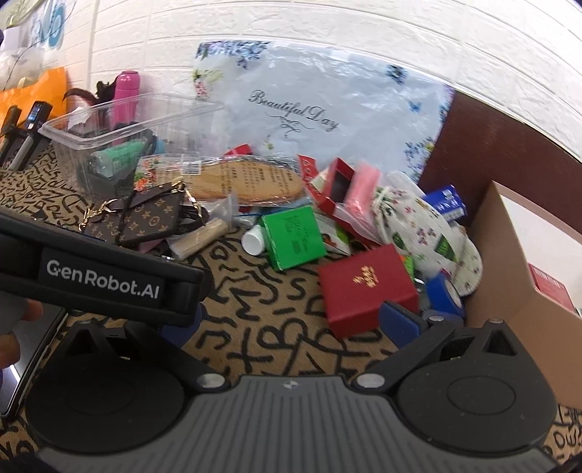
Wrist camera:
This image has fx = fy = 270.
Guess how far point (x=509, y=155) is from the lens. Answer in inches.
about 12.1 in
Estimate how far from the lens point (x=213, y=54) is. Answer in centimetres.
about 42.9 cm
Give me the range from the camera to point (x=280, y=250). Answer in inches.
about 11.2 in
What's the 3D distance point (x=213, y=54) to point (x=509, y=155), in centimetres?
about 55.9 cm
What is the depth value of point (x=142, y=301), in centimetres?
about 7.0 cm
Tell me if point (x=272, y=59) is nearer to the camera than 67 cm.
yes
